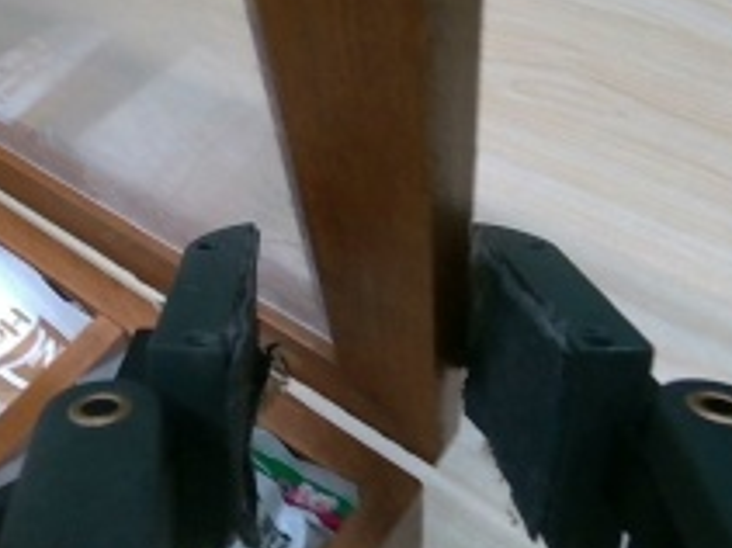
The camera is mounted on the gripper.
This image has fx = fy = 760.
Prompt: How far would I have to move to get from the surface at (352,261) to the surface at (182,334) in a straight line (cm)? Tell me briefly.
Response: Estimated: 2.1 cm.

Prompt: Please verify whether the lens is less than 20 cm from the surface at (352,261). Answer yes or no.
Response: yes

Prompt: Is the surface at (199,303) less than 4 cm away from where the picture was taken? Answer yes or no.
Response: no

